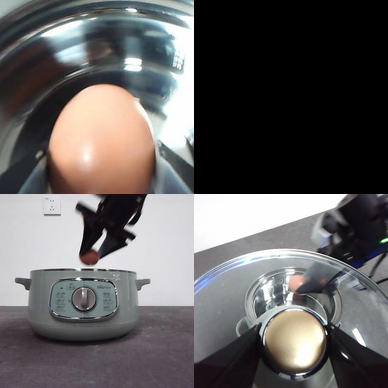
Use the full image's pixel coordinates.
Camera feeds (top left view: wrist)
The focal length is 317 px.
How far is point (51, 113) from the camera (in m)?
0.273
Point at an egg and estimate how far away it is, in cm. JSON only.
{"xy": [100, 157], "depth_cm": 10.5}
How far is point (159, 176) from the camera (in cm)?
11.5
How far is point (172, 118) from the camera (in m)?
0.258
